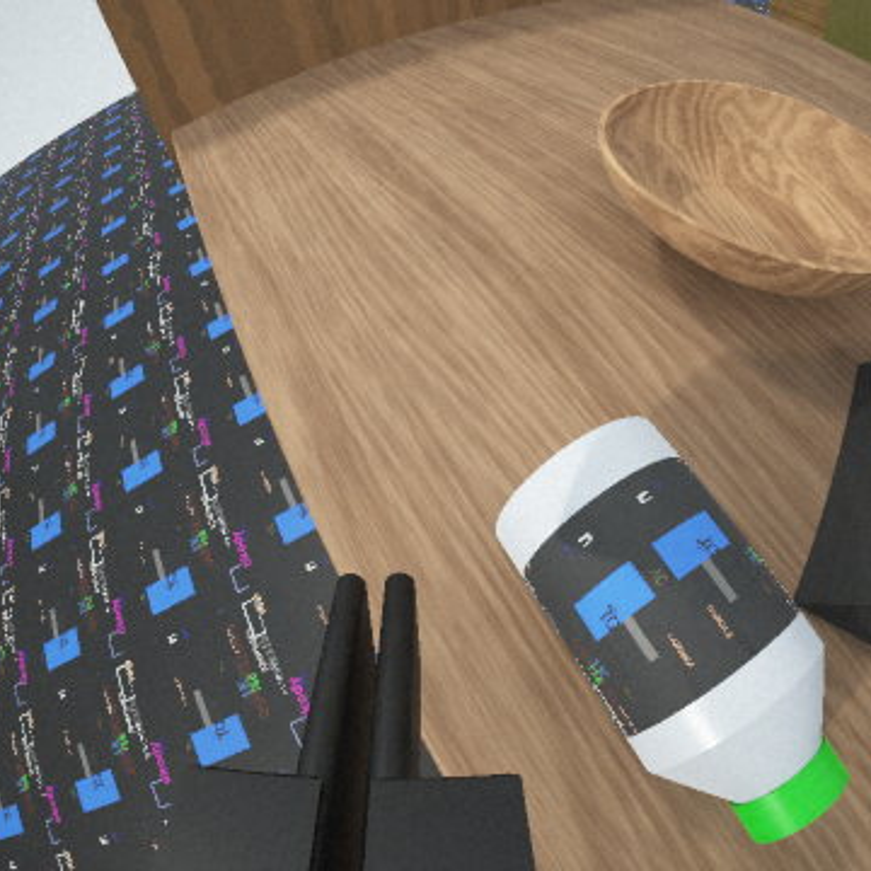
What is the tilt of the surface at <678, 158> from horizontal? 39 degrees
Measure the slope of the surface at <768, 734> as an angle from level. 36 degrees
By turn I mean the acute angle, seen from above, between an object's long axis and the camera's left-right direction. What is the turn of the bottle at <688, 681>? 62 degrees
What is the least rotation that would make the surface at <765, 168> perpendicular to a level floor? 52 degrees
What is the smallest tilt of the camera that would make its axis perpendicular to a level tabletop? 33 degrees
